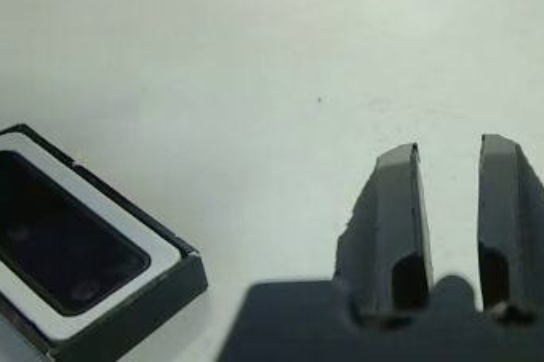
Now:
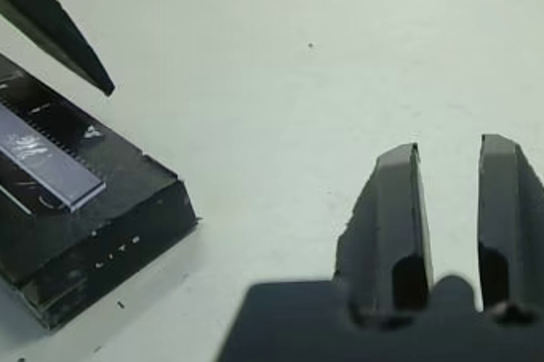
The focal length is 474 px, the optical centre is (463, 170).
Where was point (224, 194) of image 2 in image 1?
[239, 246]
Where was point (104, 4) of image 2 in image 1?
[120, 51]
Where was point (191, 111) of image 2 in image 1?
[205, 160]
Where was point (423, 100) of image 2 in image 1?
[431, 146]
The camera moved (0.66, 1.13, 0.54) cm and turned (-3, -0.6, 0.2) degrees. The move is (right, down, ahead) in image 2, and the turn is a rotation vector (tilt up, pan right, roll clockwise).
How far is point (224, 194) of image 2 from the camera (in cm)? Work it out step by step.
Match in image 1: (239, 246)
Lens distortion: small
Without the rotation = (239, 246) rotated by (3, 0.6, -0.2) degrees = (247, 221)
Shift in y = 221 − 194 = 27 px
Pixels from centre = 221 − 170 = 51 px
Depth = (focal length × move down − pixels from centre × move ahead) ÷ shift = (474 × 1.13 − 51 × 0.54) ÷ 27 = (535.62 − 27.54) ÷ 27 = 508.08 ÷ 27 = 18.8 cm
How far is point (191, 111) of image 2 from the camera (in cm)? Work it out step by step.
Match in image 1: (205, 160)
Lens distortion: small
Without the rotation = (205, 160) rotated by (3, 0.6, -0.2) degrees = (211, 136)
Shift in y = 136 − 111 = 25 px
Pixels from centre = 136 − 170 = -34 px
Depth = (focal length × move down − pixels from centre × move ahead) ÷ shift = (474 × 1.13 − (-34) × 0.54) ÷ 25 = (535.62 − (-18.36)) ÷ 25 = 553.98 ÷ 25 = 22.2 cm
